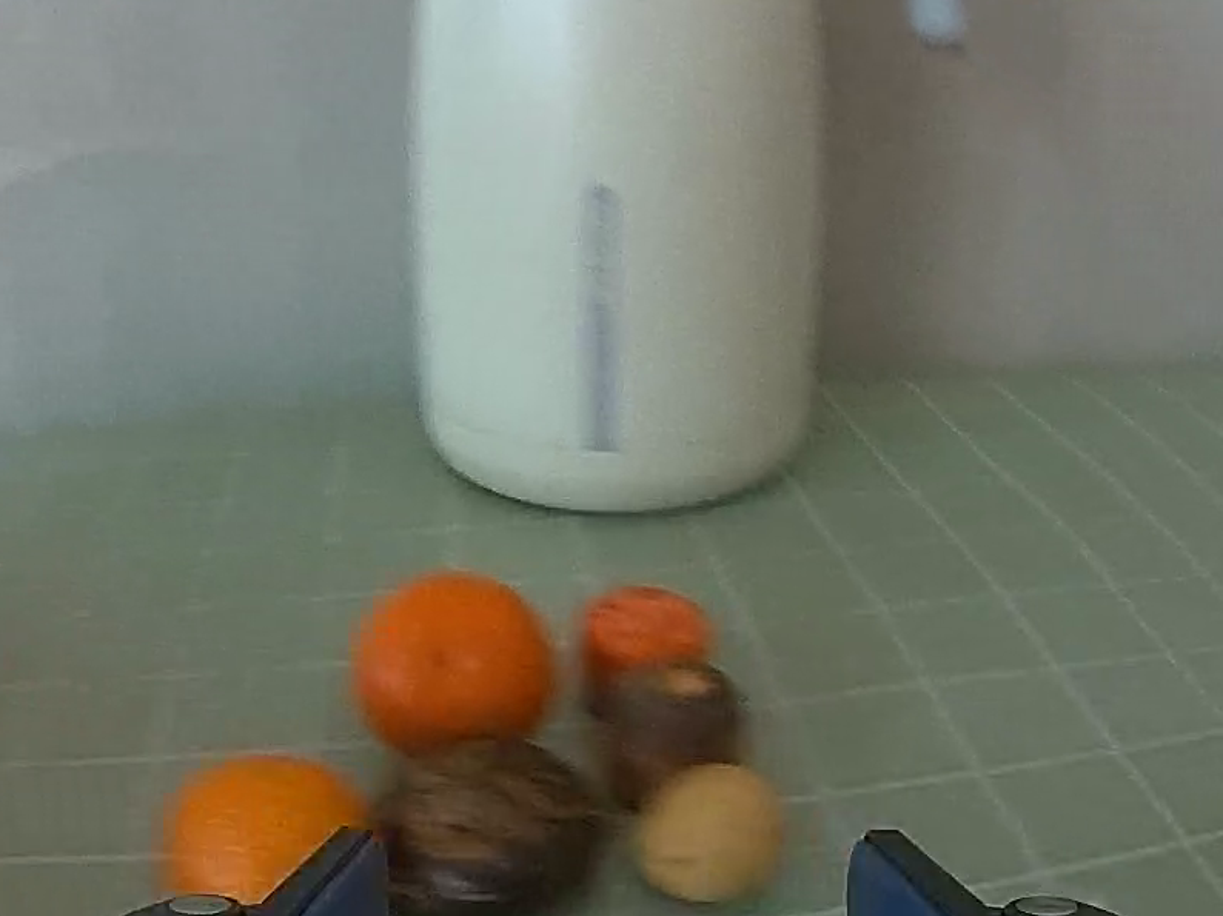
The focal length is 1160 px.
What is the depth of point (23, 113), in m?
0.375
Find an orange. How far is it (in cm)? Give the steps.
Pixel: (452, 655)
Opposite edges: (352, 672), (551, 645)
Size in the image = sqrt((551 - 352)^2 + (672 - 645)^2) = 201 px
True size: about 4.1 cm
Depth = focal length * true size / size in the image = 1160 * 4.1 / 201 = 23.7 cm
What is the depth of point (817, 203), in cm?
33.8
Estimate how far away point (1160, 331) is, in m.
0.483
